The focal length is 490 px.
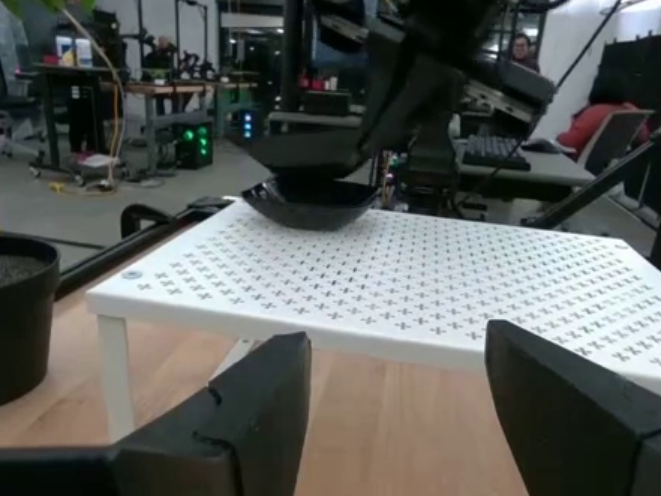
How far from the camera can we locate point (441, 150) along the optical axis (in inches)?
27.26

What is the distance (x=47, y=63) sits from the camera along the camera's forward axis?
3.29m

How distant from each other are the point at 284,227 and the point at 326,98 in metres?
0.91

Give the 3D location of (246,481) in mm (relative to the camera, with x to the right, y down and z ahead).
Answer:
(-11, 31, 64)

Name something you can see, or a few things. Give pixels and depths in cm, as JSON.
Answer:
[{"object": "rounded glossy black mini plate", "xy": [308, 204], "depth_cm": 36.0}, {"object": "board", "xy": [463, 285], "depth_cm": 27.5}]

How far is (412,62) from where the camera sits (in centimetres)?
33.6

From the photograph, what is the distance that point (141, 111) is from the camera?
3.62 metres

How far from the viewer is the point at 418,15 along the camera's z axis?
325 millimetres

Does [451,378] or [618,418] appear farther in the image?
[451,378]

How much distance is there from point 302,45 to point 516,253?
1.00 m

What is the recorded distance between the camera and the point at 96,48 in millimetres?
3120

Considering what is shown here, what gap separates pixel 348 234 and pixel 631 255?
203 millimetres

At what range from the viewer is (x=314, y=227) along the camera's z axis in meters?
0.34

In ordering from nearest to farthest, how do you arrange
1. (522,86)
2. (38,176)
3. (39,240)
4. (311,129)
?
(522,86), (39,240), (311,129), (38,176)

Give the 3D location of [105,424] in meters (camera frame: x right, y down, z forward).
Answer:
(-0.161, 0.127, 0.351)

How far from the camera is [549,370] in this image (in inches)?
3.02

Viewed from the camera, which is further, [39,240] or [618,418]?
[39,240]

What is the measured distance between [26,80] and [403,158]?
12.676ft
